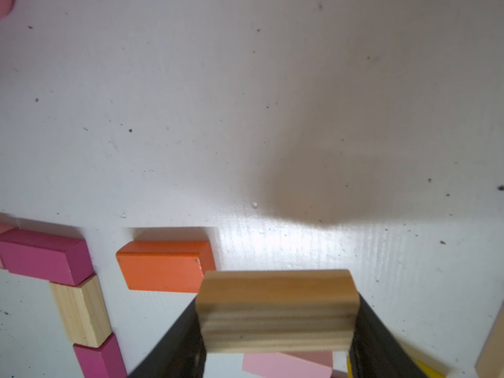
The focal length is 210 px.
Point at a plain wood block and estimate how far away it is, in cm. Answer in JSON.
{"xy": [79, 301], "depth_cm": 16.3}
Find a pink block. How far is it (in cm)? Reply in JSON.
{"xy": [52, 257], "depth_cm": 14.9}
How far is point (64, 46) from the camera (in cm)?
11.5
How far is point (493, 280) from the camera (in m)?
0.119
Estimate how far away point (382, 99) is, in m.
0.103
